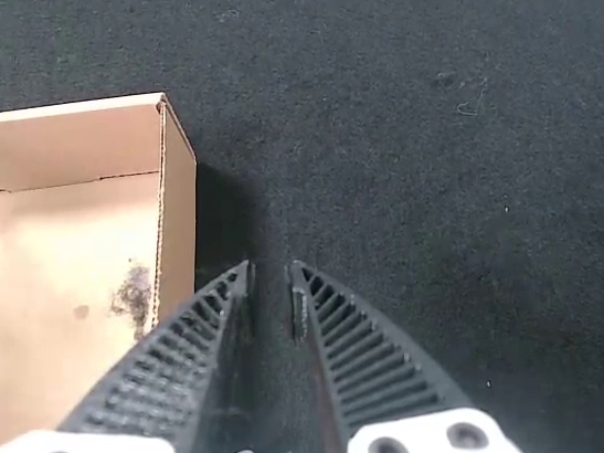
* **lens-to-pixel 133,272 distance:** 9.3 inches.
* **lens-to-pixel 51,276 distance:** 9.5 inches.
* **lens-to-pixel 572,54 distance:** 10.3 inches.
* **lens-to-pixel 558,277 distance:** 8.3 inches.
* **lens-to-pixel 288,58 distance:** 11.2 inches.
